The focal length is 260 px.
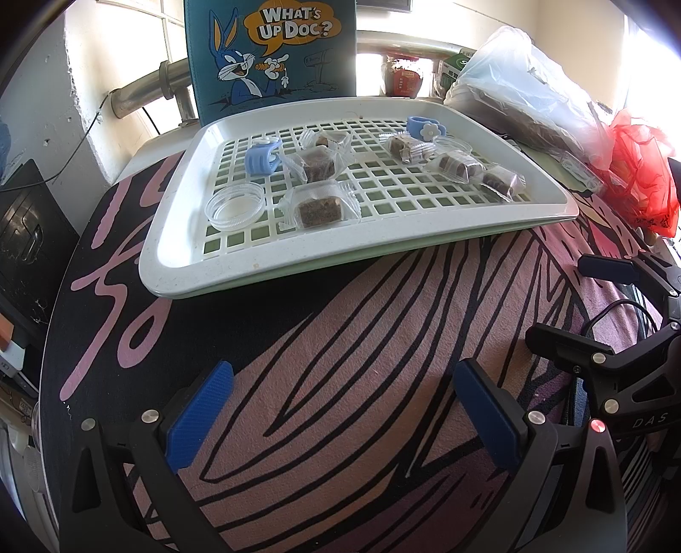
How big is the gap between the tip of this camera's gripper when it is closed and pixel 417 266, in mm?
66

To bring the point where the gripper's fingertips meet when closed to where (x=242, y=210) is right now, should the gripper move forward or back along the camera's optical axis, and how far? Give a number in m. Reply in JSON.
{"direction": "forward", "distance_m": 0.026}

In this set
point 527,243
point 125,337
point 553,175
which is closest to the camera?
point 125,337

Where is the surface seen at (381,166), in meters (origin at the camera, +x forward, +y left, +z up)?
(0.199, -0.033, 0.098)

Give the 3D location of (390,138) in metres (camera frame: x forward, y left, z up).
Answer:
(0.201, -0.043, 0.129)

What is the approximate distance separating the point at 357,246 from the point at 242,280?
4.9 cm

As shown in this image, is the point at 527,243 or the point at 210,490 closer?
the point at 210,490

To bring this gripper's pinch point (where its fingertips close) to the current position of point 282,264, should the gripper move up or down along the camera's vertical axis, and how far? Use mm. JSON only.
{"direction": "up", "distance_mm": 43}

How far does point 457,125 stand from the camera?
25.6cm

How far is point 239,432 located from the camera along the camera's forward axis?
0.094 metres

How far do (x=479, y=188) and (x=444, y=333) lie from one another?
12.9cm

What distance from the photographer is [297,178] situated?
0.566ft

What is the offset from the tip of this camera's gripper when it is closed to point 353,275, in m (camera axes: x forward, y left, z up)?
(0.013, -0.006, 0.040)

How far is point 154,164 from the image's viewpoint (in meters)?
0.240

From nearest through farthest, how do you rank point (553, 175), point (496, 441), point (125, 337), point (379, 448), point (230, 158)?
point (496, 441) → point (379, 448) → point (125, 337) → point (230, 158) → point (553, 175)

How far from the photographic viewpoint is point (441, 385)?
0.107 metres

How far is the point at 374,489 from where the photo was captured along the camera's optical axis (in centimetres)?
8.1

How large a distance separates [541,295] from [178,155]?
0.387 m

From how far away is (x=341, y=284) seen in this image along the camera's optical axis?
0.140 meters

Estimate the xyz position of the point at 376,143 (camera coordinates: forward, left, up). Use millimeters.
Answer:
(227, -34, 138)

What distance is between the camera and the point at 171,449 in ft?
0.173

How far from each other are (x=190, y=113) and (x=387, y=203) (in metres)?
0.445

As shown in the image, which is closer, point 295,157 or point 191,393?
point 191,393

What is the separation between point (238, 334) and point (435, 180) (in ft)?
0.584

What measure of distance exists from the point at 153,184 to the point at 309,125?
0.190 m

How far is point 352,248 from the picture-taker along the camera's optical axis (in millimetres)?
106

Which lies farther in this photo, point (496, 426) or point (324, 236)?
point (324, 236)
